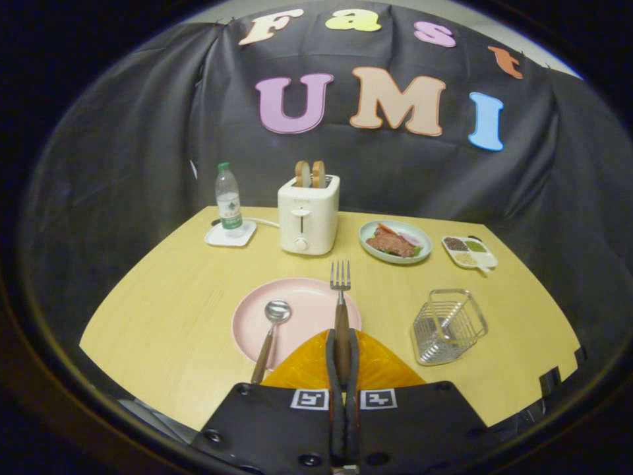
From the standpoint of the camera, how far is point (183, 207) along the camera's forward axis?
83.1 centimetres

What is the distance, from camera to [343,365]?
0.093 meters

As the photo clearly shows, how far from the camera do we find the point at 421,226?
0.693 m

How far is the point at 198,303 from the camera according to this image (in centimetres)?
35.5

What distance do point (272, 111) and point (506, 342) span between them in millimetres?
1045

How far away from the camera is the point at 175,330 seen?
290mm

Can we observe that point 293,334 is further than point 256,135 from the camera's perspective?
No

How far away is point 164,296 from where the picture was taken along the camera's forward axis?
0.358 meters

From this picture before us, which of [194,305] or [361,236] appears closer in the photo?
[194,305]

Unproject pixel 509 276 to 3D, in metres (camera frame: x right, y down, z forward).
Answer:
(0.530, 0.118, 0.412)

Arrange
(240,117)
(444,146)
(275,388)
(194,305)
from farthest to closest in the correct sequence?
(240,117), (444,146), (194,305), (275,388)

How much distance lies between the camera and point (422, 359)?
0.767ft

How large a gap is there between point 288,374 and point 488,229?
974 mm

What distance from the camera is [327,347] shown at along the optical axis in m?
0.107

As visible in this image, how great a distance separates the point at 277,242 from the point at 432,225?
547 mm

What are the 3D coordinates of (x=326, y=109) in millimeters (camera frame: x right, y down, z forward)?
(17, -540, 665)

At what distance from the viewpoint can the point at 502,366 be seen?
187mm

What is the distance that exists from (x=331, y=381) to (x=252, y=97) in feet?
3.157

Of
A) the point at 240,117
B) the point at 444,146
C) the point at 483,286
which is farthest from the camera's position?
the point at 240,117

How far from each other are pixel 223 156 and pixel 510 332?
1132mm

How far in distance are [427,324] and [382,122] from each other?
749 mm

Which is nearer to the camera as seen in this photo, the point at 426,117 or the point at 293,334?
the point at 293,334

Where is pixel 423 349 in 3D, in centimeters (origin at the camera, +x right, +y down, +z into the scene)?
(14.8, 18.5, 24.1)
